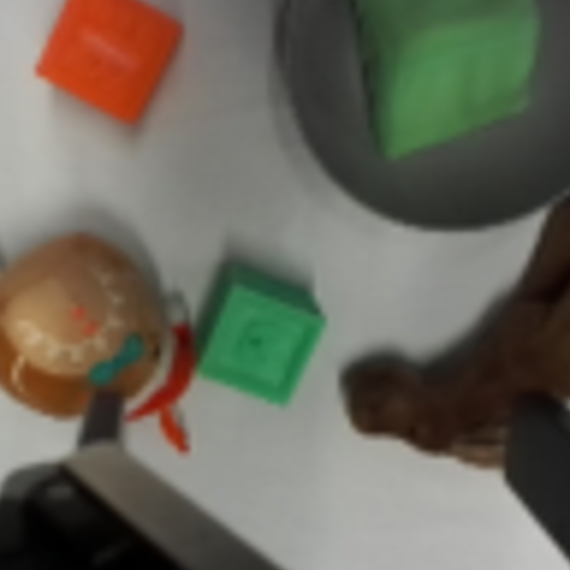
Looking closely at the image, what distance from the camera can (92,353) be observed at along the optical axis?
1.184ft

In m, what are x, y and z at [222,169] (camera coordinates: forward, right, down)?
(0.427, -0.038, -0.069)

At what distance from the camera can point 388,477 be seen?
19.57 inches

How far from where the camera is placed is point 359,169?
415mm

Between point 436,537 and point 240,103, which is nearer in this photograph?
point 240,103

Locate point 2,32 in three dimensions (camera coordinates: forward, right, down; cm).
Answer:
(39.0, -15.8, -14.2)

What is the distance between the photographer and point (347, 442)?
1.595ft

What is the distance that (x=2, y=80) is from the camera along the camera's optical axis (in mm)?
397

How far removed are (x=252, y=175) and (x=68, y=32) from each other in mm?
135

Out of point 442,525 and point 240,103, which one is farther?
point 442,525

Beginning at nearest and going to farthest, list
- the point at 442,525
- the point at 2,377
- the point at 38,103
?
the point at 2,377
the point at 38,103
the point at 442,525

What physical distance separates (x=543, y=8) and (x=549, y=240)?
12.9cm

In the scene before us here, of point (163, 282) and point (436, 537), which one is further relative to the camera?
point (436, 537)

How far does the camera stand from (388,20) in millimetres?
386

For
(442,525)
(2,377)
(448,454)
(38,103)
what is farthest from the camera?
(442,525)

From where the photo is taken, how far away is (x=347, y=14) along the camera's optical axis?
412mm

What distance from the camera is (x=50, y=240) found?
1.392ft

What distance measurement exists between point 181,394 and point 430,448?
0.153m

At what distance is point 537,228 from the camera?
463 mm

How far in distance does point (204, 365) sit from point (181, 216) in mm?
93

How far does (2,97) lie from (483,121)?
274 millimetres

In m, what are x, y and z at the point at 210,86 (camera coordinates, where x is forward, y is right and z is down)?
(0.413, -0.043, -0.114)

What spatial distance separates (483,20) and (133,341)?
24.0 cm
